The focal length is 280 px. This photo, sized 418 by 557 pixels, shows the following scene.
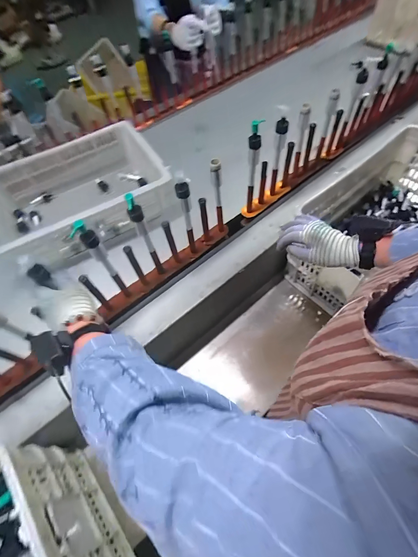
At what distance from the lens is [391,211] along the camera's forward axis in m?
0.912

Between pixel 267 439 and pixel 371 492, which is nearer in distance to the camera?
pixel 371 492

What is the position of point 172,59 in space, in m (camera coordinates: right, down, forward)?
(-0.142, -0.851, 1.076)

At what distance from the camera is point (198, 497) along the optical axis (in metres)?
0.174

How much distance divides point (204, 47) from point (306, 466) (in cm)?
128.1

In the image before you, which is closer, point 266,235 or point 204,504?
point 204,504

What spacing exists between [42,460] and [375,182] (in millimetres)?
1159

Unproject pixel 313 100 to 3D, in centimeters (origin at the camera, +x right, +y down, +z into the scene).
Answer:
(49.7, -84.5, 131.5)

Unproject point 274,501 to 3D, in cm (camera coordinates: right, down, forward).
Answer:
(3.2, 11.0, 13.6)

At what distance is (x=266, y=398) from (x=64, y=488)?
1.584 feet

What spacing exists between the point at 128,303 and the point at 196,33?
92.0cm

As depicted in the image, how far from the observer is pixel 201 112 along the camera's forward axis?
1.144 m

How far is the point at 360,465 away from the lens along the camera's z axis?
0.125m

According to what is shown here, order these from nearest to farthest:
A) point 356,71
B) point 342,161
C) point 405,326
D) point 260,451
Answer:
point 260,451, point 405,326, point 342,161, point 356,71

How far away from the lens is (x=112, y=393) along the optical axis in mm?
292

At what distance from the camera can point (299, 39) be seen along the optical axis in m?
1.253

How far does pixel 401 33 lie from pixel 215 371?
1.621 meters

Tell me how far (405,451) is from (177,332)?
23.93 inches

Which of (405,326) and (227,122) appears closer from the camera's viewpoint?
(405,326)

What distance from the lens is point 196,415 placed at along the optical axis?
23.6 cm

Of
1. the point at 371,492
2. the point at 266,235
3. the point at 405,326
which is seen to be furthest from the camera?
the point at 266,235

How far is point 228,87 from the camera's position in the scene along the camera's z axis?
3.859ft

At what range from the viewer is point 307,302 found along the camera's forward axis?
84.9 cm
